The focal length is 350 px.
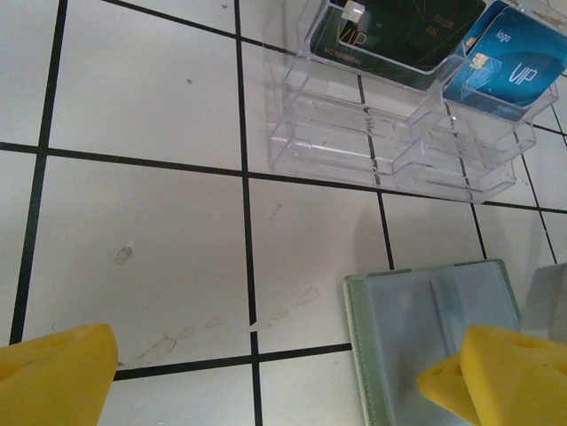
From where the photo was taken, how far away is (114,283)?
0.156 m

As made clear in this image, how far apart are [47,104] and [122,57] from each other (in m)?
0.049

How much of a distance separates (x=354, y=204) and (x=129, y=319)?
14.9 centimetres

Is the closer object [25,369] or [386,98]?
[25,369]

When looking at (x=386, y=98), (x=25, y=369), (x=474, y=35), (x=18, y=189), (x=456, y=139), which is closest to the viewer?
(x=25, y=369)

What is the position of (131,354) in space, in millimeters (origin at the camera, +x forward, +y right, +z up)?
(150, -66, -61)

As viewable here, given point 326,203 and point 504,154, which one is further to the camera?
point 504,154

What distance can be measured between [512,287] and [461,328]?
0.086 metres

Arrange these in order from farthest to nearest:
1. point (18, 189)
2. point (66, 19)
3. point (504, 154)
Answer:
point (504, 154) → point (66, 19) → point (18, 189)

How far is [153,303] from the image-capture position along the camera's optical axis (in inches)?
6.33

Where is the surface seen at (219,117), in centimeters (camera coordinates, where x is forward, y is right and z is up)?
(20.8, -3.8, 5.6)

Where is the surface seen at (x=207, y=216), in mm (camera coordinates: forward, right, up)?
(185, -40, -2)

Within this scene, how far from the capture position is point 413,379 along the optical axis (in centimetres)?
20.3

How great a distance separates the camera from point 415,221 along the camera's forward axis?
25.4cm

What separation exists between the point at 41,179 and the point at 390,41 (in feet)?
0.624

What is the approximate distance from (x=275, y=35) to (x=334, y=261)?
0.164m

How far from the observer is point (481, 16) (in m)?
0.201

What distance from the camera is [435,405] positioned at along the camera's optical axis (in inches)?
8.04

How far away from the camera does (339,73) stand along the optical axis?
0.876 ft

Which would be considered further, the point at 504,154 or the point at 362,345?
the point at 504,154

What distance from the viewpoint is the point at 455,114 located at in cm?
31.6

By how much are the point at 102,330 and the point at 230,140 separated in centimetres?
13.9

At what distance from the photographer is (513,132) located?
0.352 metres
